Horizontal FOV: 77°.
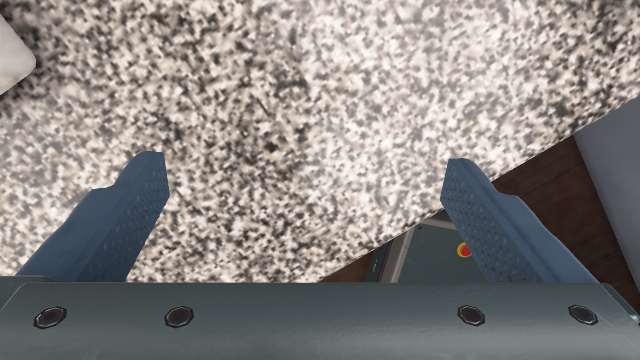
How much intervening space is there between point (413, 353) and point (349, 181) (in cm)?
29.1

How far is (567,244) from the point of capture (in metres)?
1.43

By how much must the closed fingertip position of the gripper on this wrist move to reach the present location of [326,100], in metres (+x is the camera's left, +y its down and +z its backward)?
(-0.010, -0.063, -0.166)

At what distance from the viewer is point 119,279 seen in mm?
115

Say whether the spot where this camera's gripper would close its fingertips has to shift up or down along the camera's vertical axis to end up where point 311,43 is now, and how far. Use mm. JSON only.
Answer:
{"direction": "up", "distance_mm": 105}

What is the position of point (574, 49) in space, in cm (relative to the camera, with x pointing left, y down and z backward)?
(-20.6, -10.6, -32.8)

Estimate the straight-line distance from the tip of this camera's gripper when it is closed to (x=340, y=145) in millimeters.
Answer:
182

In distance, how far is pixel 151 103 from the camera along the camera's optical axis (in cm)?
32.3

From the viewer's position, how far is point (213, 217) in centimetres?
35.7

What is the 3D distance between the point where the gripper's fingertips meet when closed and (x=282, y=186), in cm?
19.0

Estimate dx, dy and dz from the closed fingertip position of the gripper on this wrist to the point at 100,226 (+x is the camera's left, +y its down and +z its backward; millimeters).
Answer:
(56, 14, 53)

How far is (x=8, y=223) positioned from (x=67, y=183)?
0.07 meters

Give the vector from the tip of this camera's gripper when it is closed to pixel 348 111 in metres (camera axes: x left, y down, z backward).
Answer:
(-0.028, -0.055, -0.170)

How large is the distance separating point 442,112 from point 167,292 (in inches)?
12.03

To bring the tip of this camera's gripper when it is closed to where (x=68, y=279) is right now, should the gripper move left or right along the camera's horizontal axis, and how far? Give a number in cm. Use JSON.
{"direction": "left", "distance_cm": 5.3}

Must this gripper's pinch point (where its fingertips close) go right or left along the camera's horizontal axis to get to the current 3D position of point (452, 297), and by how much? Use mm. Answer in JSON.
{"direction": "right", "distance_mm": 29}

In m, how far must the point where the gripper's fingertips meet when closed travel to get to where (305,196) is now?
0.19

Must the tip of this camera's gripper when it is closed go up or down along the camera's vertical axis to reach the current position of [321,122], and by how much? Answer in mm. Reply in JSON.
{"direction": "up", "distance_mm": 46}

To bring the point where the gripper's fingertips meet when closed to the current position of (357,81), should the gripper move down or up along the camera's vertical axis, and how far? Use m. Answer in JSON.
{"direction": "up", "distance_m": 0.078}

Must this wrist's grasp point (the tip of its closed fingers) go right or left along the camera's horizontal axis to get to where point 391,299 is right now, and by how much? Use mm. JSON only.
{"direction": "right", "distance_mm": 18}
